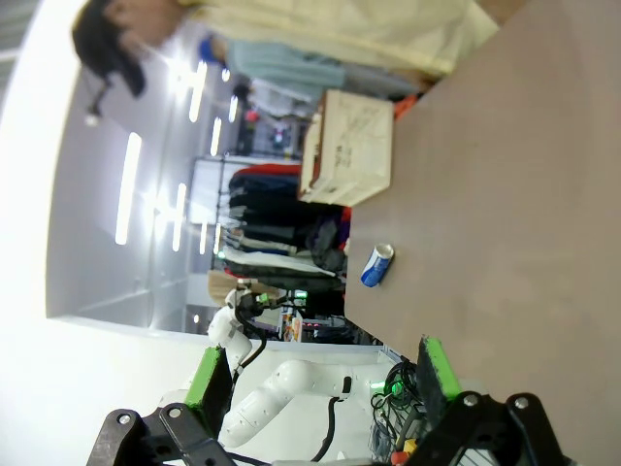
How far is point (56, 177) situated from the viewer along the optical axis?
6.320 feet

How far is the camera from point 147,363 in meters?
1.601

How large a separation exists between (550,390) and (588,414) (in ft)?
0.217

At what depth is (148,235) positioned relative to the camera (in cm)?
327.4

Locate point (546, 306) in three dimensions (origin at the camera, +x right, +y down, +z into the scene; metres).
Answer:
(0.274, 0.078, 0.352)

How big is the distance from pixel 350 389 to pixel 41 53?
8.827ft

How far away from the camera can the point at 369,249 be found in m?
1.042

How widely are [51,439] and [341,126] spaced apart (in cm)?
233.0

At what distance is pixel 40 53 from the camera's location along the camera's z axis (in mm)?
1628

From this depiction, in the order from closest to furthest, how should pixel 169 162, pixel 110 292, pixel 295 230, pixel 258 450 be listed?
1. pixel 258 450
2. pixel 295 230
3. pixel 110 292
4. pixel 169 162

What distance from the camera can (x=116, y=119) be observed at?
2.612 metres

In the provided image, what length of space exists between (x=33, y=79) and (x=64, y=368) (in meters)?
1.871

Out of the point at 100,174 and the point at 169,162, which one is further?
the point at 169,162

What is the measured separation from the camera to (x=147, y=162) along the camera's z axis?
3.200 meters

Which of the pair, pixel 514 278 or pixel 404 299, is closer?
pixel 514 278

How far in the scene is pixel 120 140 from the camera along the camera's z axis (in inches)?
106.37

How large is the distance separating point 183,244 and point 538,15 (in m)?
4.109

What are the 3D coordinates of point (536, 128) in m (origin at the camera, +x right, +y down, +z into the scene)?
(0.290, -0.147, 0.386)

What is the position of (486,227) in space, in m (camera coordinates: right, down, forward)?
(0.261, -0.020, 0.497)

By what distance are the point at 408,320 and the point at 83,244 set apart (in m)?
2.475

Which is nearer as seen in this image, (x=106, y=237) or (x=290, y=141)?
(x=106, y=237)

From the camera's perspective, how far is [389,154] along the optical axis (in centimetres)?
92.2

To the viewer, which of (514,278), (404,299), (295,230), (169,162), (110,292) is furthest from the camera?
(169,162)
